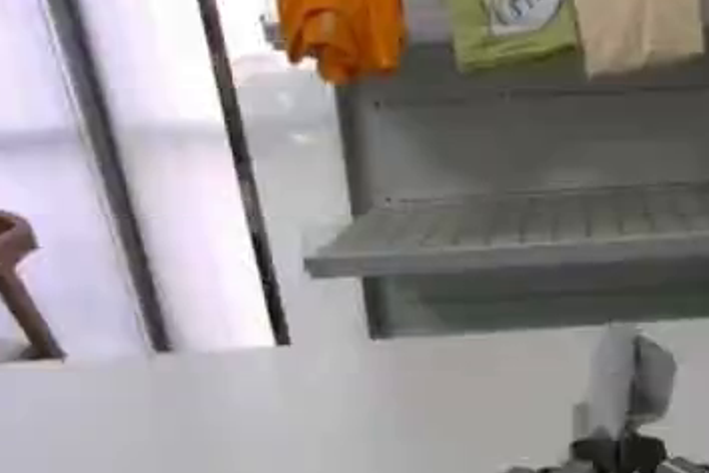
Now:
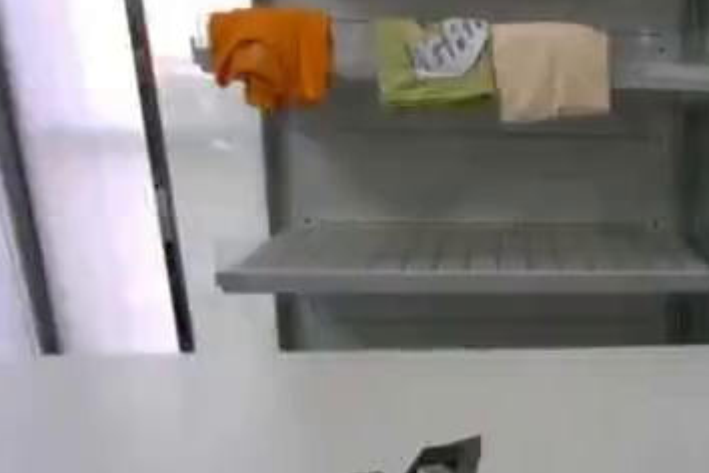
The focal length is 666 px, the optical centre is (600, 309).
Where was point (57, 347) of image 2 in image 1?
[164, 341]
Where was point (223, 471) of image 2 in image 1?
out of view
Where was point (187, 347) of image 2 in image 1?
[281, 337]
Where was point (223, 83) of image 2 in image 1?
[294, 59]
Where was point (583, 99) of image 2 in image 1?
[675, 40]
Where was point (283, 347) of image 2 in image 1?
[372, 331]
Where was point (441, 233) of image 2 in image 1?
[525, 203]
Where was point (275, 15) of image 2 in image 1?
out of view
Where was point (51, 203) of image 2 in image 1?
[146, 201]
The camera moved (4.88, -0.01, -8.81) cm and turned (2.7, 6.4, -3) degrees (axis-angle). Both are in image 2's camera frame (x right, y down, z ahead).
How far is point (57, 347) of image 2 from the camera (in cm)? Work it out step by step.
In image 1: (164, 341)
Lens distortion: too large to triangulate
Depth ≈ 175.3 cm
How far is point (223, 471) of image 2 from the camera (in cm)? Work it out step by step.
In image 1: out of view, so can't triangulate
Depth ≈ 44.9 cm
